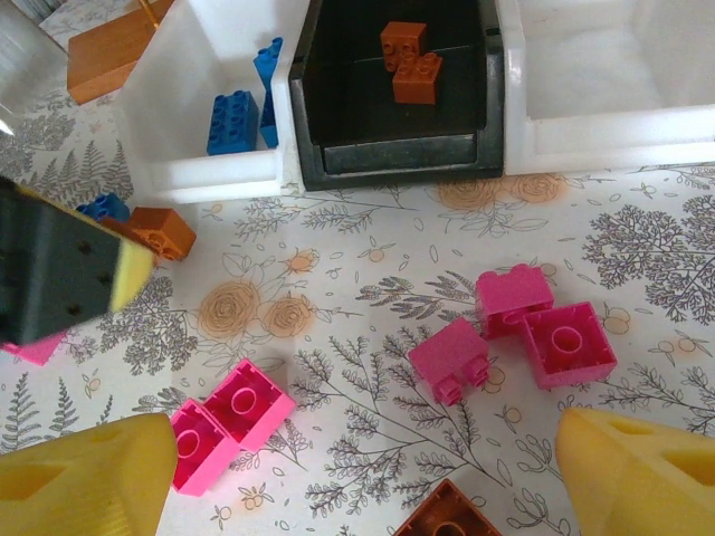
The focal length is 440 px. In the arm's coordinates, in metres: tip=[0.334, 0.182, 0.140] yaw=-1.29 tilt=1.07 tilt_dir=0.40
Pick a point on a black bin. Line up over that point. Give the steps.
Black bin: at (391, 155)
Where the gripper would land: (418, 498)
Gap right in the picture ≈ 0.002 m
Gap up in the picture ≈ 0.180 m
Picture right, in the arm's axes = (cos(yaw), sin(yaw)) = (cos(-1.29), sin(-1.29)) = (0.277, -0.961)
Picture up, in the arm's axes = (-sin(yaw), cos(yaw)) = (0.961, 0.277)
Move = gap right × picture right + gap up × picture up = 0.002 × (0.277, -0.961) + 0.180 × (0.961, 0.277) = (0.174, 0.048) m
Goal = tip + move = (0.334, 0.182) + (0.174, 0.048) = (0.508, 0.230) m
Length of the move = √(0.174² + 0.048²) = 0.180 m
Lined up already (within 0.02 m)? 0.180 ≥ 0.02, so no
